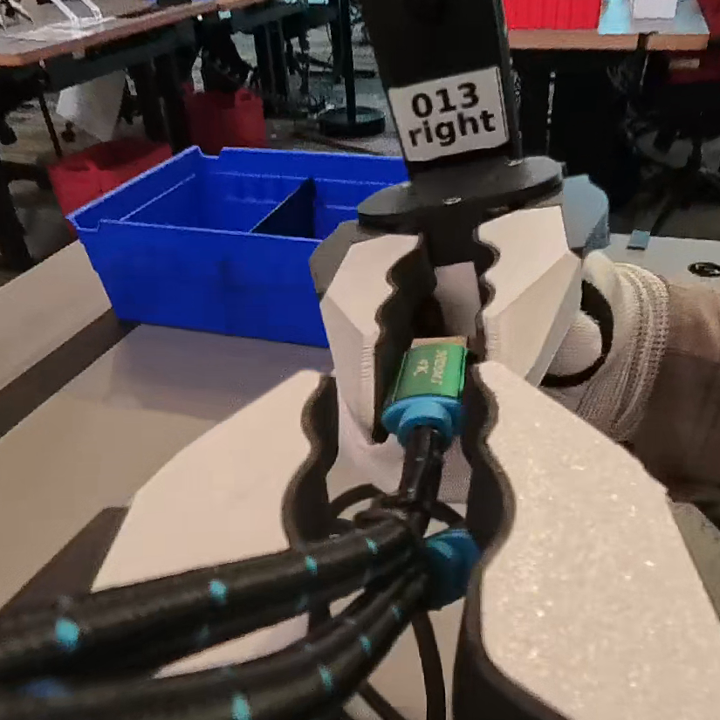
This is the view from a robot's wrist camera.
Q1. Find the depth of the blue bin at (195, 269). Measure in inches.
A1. 23.8 in, roughly.

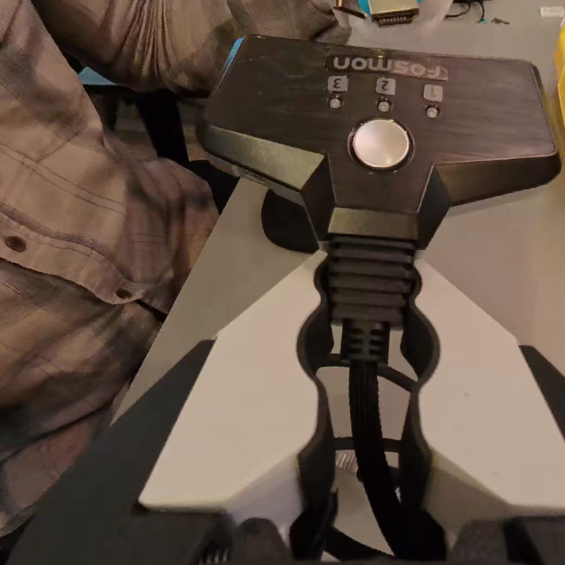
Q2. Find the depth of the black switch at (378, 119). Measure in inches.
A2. 4.5 in, roughly.

